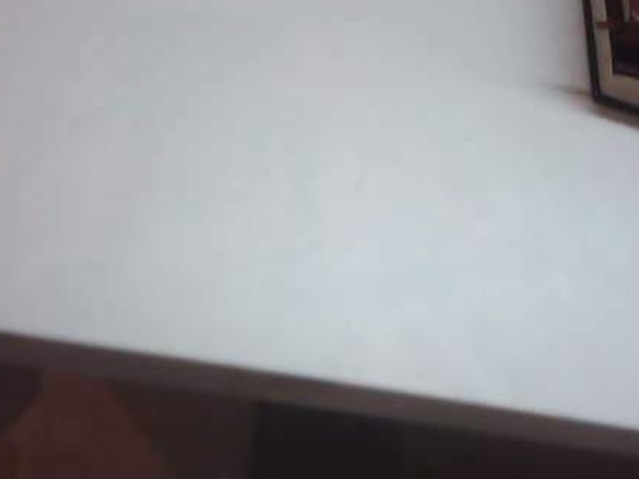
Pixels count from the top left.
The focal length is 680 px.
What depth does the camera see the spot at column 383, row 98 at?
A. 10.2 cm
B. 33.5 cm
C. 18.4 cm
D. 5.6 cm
B

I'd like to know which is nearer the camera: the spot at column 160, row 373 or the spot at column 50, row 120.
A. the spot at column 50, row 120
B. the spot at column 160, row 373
B

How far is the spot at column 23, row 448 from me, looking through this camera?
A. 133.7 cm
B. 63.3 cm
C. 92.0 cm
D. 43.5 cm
C

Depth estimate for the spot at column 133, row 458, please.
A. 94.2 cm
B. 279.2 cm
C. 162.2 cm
A

